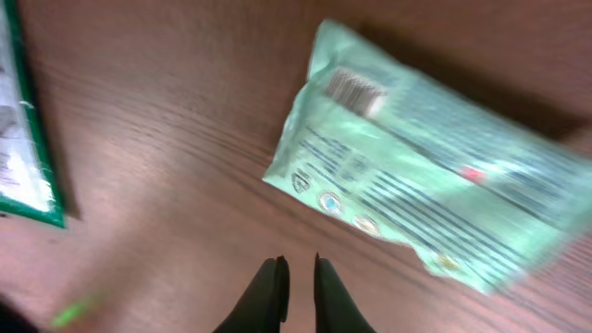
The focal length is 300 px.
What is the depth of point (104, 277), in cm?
27.4
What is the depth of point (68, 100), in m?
0.221
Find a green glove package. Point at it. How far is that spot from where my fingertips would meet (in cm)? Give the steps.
Where the fingertips would meet: pixel (292, 276), depth ~ 9.5 cm
Green glove package: pixel (400, 158), depth ~ 12.0 cm
Ahead = object depth - fingertip depth = 12.0 - 9.5 = 2.5 cm
Right of the fingertips ~ 4.3 cm
Down from the fingertips ~ -3.8 cm
Straight-line distance = sqrt(ahead**2 + right**2 + down**2) = sqrt(2.5**2 + 4.3**2 + (-3.8)**2) = 6.3 cm
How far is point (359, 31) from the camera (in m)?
0.137
